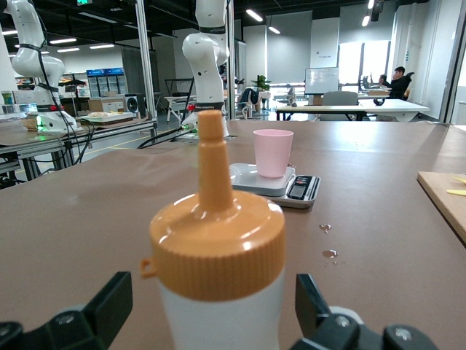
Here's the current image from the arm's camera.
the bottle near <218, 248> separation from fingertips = 8.8 cm
